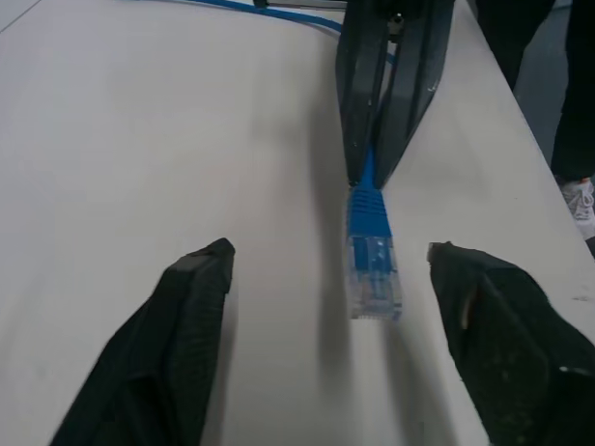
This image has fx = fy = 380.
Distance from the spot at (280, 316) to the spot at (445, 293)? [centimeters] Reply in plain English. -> Measured point to point, the spot at (445, 293) and the spot at (280, 316) are 6.5 cm apart.
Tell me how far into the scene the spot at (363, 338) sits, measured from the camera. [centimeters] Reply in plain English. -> In camera coordinates, the spot at (363, 338) has a depth of 13.3 cm.
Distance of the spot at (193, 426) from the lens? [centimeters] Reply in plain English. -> From where the picture was taken, the spot at (193, 426) is about 7.0 cm away.
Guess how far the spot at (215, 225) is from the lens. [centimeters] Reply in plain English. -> The spot at (215, 225) sits 16.9 cm from the camera.
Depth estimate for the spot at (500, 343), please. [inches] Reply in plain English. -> Relative to the camera, the spot at (500, 343) sits at a depth of 2.7 in.
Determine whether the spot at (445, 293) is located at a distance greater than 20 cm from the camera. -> No.
